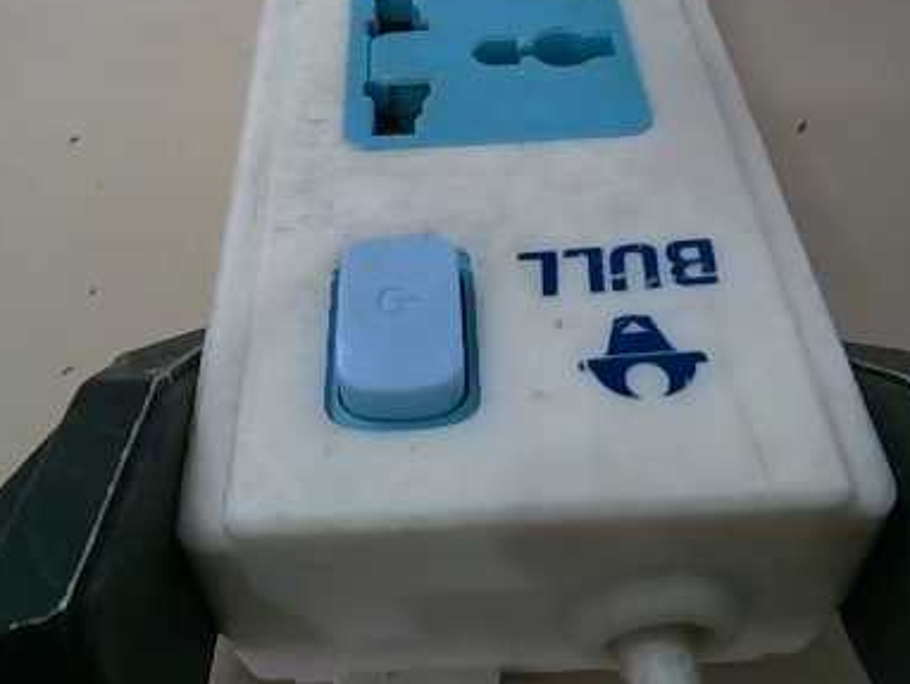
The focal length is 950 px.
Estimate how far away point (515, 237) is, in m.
0.086
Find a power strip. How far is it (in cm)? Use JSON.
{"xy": [496, 156], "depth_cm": 9.4}
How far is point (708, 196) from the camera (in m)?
0.088
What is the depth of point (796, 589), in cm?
7.5
